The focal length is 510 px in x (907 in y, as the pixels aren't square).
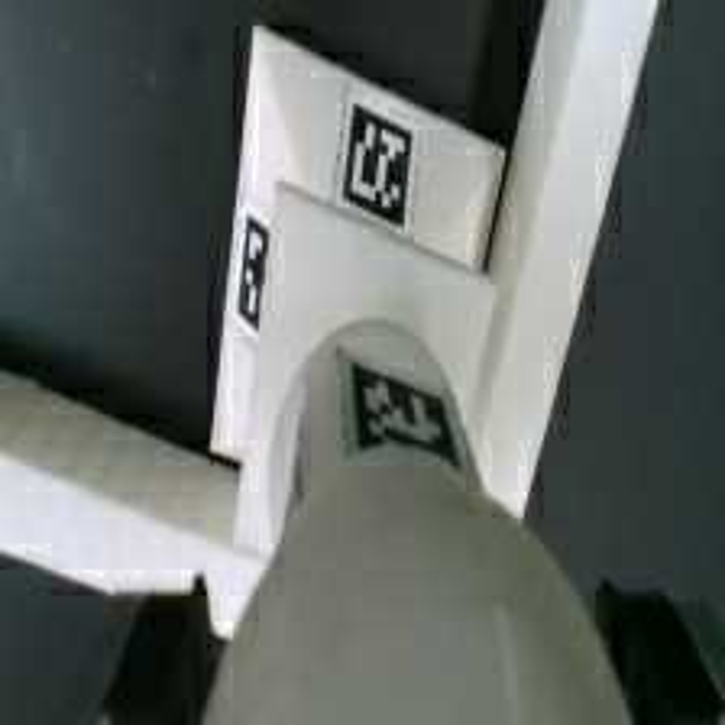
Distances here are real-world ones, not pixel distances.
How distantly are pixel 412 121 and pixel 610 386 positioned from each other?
10.2cm

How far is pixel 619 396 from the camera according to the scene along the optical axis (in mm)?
204

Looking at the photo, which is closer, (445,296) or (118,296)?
(445,296)

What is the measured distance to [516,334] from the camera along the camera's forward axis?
161 mm

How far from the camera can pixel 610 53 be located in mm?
146

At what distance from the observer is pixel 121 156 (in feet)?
0.57

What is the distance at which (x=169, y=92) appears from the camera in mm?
170

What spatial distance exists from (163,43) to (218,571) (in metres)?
0.10

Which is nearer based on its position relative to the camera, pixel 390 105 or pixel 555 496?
pixel 390 105

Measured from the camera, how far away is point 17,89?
0.543 ft

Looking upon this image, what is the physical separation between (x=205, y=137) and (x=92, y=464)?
71 mm

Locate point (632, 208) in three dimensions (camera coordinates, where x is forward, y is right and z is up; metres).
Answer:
(0.190, 0.098, 0.031)

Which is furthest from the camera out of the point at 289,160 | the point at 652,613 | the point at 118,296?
the point at 118,296

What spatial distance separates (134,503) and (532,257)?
0.436 feet

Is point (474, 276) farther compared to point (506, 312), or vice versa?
point (506, 312)

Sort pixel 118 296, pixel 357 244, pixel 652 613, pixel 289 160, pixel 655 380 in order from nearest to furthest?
pixel 652 613 < pixel 357 244 < pixel 289 160 < pixel 118 296 < pixel 655 380

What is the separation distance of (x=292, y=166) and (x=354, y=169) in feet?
0.06

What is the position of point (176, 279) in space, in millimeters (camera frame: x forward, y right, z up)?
(182, -68, 15)

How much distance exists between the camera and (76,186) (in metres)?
0.17

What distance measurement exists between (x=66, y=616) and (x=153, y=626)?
0.14 meters

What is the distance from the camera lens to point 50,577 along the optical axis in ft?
0.66

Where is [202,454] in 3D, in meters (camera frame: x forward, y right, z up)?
(0.192, -0.062, -0.021)

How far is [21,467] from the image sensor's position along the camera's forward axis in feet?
0.51
